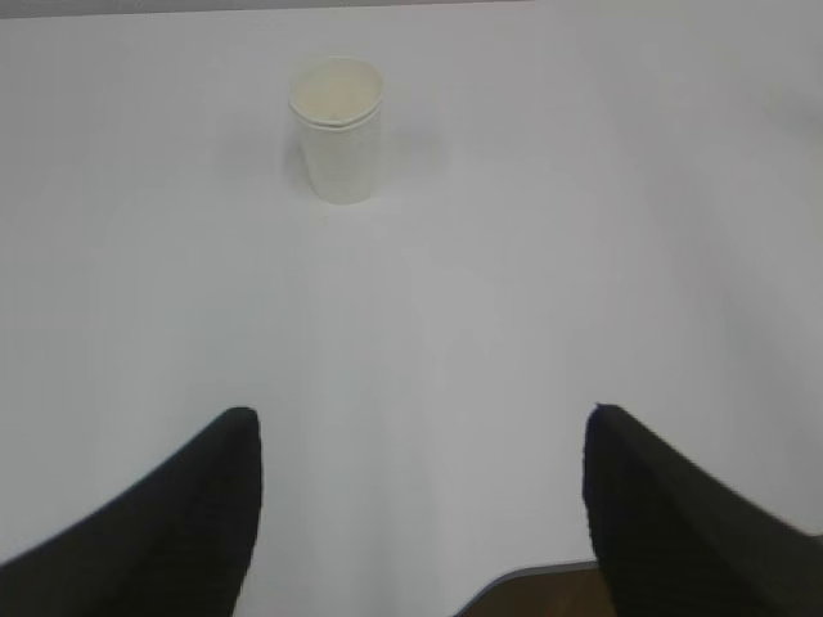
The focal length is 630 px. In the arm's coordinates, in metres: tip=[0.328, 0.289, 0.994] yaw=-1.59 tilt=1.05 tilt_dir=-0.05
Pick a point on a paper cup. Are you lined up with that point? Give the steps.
Paper cup: at (337, 129)
Spot straight below the gripper: below the image
Offset right in the image ≈ -0.047 m
Offset up in the image ≈ 0.297 m
Image right, in the arm's axes = (cos(yaw), sin(yaw)) = (cos(-1.59), sin(-1.59)) = (-0.019, -1.000)
Image up, in the arm's axes = (-sin(yaw), cos(yaw)) = (1.000, -0.019)
Move = offset right · image right + offset up · image up = -0.047 · (-0.019, -1.000) + 0.297 · (1.000, -0.019) = (0.298, 0.041) m
New position = tip + move = (0.328, 0.289) + (0.298, 0.041) = (0.626, 0.330) m
Length of the move = √(0.298² + 0.041²) = 0.301 m
Lined up (within 0.02 m)? 0.301 ≥ 0.02, so no
